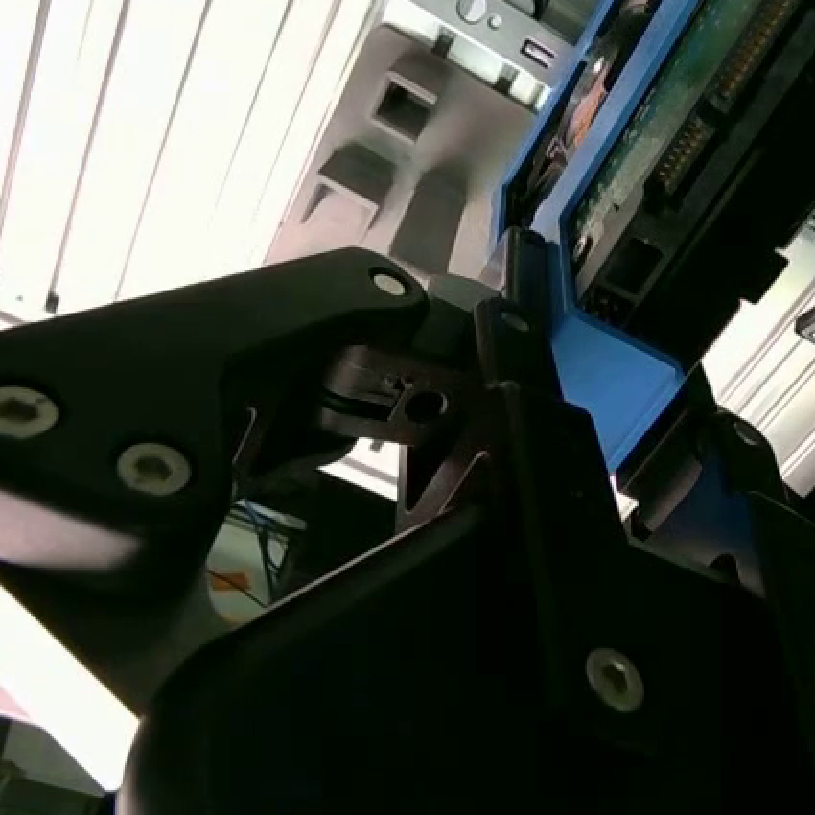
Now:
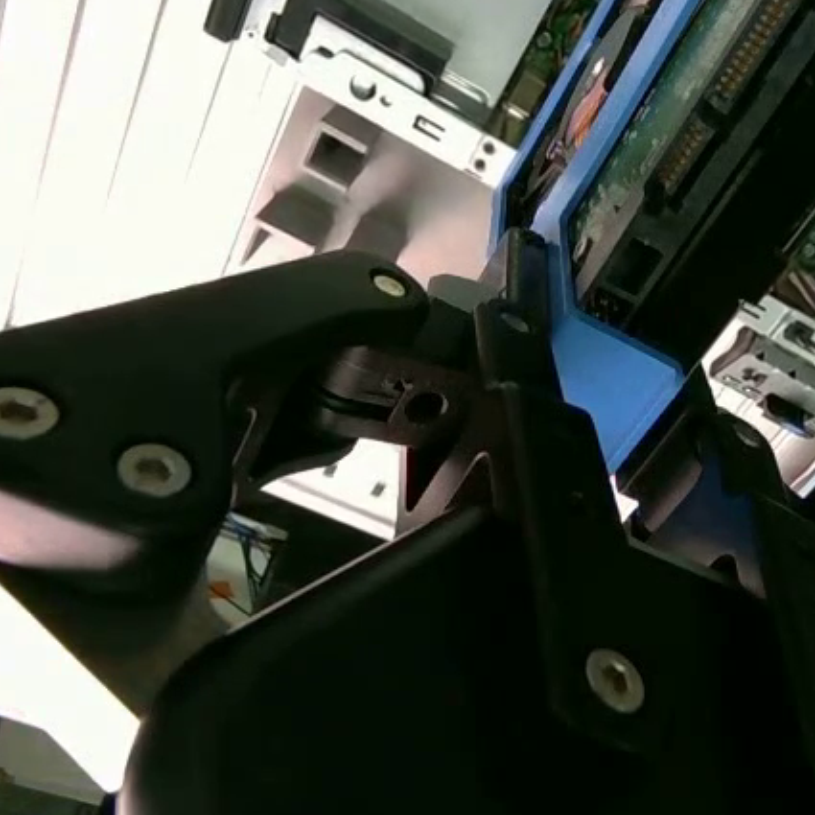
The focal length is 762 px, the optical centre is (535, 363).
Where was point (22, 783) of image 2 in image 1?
[33, 777]
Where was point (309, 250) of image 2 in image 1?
[373, 207]
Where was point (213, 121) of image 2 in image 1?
[272, 76]
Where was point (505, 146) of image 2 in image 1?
hidden
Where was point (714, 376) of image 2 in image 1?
[800, 332]
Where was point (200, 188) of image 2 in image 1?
[255, 147]
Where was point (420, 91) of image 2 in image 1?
[531, 13]
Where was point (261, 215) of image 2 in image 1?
[323, 170]
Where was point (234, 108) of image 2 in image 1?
[294, 62]
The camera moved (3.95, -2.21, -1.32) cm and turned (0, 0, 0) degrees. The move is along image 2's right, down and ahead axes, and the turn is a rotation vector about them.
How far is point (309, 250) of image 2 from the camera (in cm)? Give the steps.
Match in image 1: (373, 207)
Lens distortion: small
With the camera's turn undone = (373, 207) rotated by (0, 0, 0) degrees = (373, 207)
Disparity in x = 373 - 309 = 64 px
Pixels from centre = 373 - 535 = -162 px
Depth = (focal length * move right - pixels from centre * move ahead) / disparity = (762 * 3.95 - (-162) * (-1.32)) / 64 = (3009.9 - 213.84) / 64 = 2796.06 / 64 = 43.7 cm
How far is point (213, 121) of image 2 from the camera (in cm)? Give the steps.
Match in image 1: (272, 76)
Lens distortion: small
With the camera's turn undone = (272, 76) rotated by (0, 0, 0) degrees = (272, 76)
Disparity in x = 272 - 213 = 59 px
Pixels from centre = 272 - 535 = -263 px
Depth = (focal length * move right - pixels from centre * move ahead) / disparity = (762 * 3.95 - (-263) * (-1.32)) / 59 = (3009.9 - 347.16) / 59 = 2662.74 / 59 = 45.1 cm
